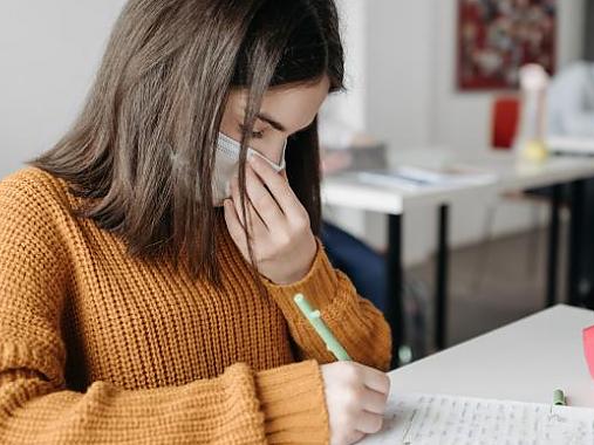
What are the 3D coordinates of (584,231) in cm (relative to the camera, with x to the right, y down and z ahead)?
(125, 4, 372)

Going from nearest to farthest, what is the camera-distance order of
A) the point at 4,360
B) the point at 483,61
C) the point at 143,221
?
the point at 4,360 < the point at 143,221 < the point at 483,61

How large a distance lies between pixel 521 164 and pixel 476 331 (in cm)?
78

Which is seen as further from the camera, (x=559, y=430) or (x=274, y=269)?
(x=274, y=269)

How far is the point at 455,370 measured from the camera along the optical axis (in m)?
0.99

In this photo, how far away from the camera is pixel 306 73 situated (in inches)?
36.0

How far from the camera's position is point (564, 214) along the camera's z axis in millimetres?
5244

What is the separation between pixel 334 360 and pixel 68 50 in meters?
1.77

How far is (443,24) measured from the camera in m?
4.44

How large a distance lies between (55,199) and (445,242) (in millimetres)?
2226

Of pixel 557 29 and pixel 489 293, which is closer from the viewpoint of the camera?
pixel 489 293

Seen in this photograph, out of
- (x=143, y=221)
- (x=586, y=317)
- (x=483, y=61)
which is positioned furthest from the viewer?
(x=483, y=61)

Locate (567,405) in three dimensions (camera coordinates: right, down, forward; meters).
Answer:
(0.28, 0.19, 0.89)

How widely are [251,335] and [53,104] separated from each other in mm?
1736

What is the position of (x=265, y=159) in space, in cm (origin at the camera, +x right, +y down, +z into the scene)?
(-3, -7, 97)

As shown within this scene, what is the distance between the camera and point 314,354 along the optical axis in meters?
1.05

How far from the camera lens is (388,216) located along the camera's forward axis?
234cm

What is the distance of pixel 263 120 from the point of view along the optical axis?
0.92m

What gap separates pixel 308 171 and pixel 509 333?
0.34 m

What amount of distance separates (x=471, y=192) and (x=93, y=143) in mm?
1455

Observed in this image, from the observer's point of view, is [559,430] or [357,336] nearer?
[559,430]

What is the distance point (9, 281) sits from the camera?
84 centimetres

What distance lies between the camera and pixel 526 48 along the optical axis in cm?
504
